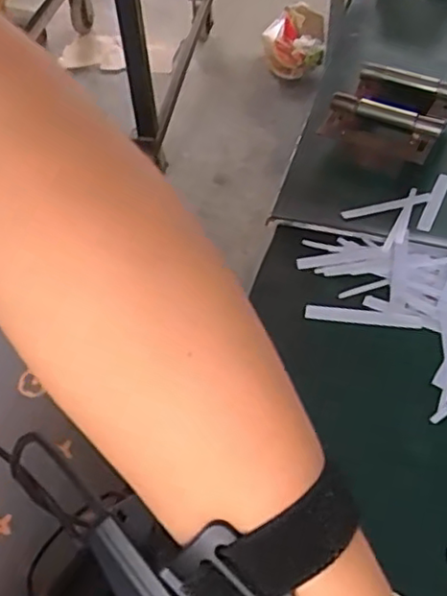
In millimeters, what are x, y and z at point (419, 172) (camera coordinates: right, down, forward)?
(231, -148, 732)

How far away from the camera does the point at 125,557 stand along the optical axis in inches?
9.50

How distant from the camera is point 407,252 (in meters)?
0.657

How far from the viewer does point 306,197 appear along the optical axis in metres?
0.722

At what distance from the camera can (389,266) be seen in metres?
0.650

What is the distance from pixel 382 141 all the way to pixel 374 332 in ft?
0.896

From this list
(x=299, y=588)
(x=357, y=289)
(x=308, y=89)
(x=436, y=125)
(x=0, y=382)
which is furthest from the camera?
(x=308, y=89)

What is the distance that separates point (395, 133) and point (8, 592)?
70.0 cm

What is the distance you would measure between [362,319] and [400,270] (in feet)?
0.241

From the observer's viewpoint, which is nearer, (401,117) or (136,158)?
(136,158)

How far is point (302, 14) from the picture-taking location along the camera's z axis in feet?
8.280

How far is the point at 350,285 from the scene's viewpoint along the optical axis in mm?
646

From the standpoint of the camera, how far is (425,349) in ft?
1.937

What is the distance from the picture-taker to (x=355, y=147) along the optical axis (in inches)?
29.97

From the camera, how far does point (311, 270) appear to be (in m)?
0.667

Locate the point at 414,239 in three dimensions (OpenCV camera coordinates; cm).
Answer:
(20.3, -6.2, 66.5)

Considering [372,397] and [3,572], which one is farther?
[3,572]

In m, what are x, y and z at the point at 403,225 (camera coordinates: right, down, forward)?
(0.195, -0.079, 0.678)

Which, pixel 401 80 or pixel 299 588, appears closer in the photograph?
pixel 299 588

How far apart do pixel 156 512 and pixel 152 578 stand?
0.036 m

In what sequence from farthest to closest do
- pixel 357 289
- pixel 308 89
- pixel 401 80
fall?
pixel 308 89 > pixel 401 80 > pixel 357 289

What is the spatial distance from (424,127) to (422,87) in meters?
0.105

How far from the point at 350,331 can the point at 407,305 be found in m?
0.067
